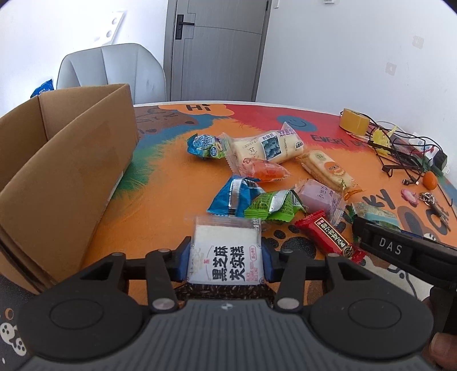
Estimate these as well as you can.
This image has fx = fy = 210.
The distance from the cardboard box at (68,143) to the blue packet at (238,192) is one hundred thirty-three millimetres.
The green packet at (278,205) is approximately twenty-two millimetres in width.
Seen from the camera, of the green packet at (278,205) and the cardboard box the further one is the green packet.
